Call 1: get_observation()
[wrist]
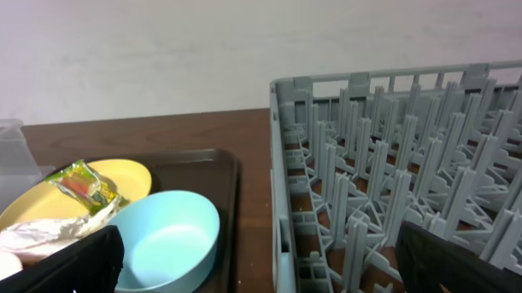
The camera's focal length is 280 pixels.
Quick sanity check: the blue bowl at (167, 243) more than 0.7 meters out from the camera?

No.

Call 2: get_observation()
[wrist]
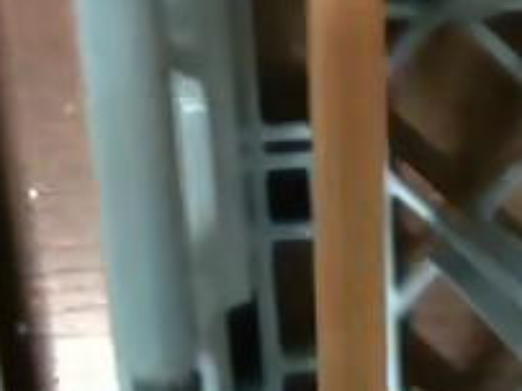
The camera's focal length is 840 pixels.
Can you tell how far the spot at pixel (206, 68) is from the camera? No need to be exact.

0.13 meters.

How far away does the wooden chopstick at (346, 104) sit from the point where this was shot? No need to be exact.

0.08 meters.

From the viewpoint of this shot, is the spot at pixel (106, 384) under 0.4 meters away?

Yes.

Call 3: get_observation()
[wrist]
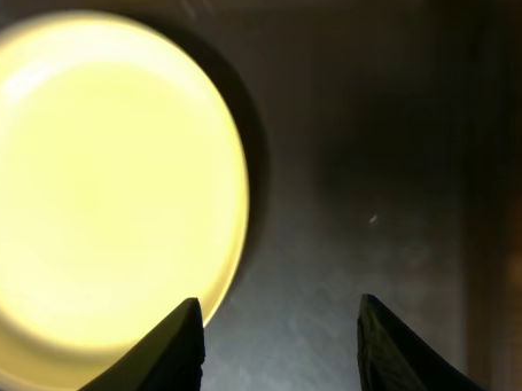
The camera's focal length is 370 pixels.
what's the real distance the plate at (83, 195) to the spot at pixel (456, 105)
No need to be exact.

0.20 meters.

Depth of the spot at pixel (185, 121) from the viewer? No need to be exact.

0.20 meters.

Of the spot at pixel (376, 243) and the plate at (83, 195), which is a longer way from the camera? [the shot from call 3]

The plate at (83, 195).

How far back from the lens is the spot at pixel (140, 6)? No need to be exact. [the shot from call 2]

0.10 meters.

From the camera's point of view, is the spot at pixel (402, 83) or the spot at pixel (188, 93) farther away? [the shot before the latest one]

The spot at pixel (402, 83).

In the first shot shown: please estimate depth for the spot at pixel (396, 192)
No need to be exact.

0.25 meters.

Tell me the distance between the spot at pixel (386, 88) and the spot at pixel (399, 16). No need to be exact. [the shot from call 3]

0.04 meters.

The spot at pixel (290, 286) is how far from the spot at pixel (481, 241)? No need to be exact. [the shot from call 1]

0.24 meters.

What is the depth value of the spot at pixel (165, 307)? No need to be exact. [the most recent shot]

0.19 meters.

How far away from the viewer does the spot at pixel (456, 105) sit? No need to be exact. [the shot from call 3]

0.18 meters.

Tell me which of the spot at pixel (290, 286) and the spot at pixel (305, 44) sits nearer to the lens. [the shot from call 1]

The spot at pixel (290, 286).

